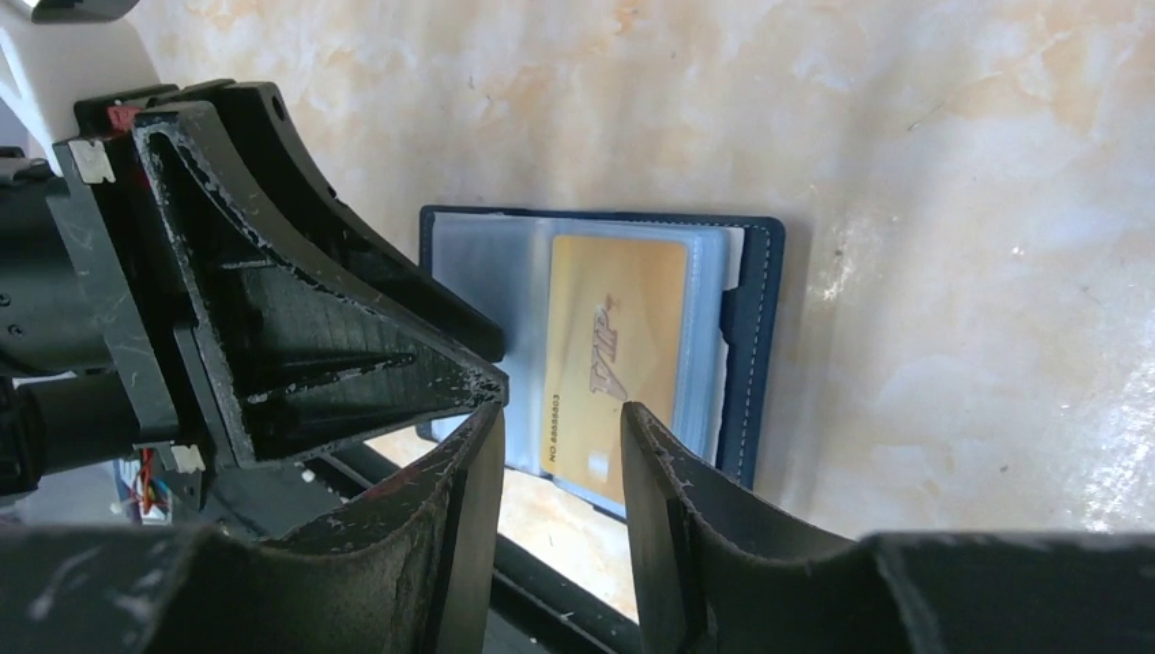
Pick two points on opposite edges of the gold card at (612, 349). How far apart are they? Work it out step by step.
Physical size ≈ 8.5 cm
Endpoints: (602, 495), (620, 238)
Size in pixels = √((620 − 602)² + (495 − 238)²) = 258 px
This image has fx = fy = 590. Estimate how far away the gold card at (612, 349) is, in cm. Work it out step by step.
Depth = focal length × physical size ÷ size in pixels = 590 × 8.5 ÷ 258 = 19.4 cm
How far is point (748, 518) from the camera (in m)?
0.077
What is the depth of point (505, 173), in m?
0.229
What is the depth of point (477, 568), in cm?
10.2
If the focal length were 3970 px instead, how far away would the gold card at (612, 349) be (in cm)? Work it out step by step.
Depth = focal length × physical size ÷ size in pixels = 3970 × 8.5 ÷ 258 = 130.8 cm
